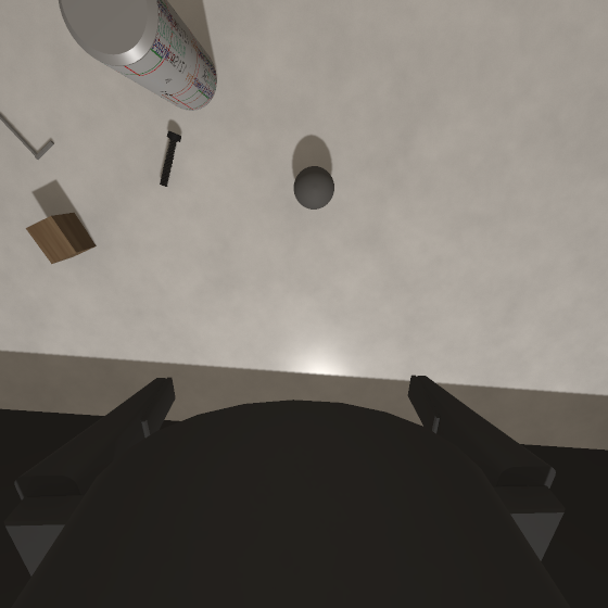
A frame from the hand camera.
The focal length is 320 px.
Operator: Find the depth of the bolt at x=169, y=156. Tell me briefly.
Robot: Roughly 307 mm.
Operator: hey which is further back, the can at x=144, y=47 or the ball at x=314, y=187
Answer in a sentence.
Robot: The ball, it's more distant.
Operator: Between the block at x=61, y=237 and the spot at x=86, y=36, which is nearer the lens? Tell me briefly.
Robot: Going with the spot at x=86, y=36.
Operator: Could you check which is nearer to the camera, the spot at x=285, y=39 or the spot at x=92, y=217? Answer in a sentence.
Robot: It looks like the spot at x=285, y=39 is nearer.
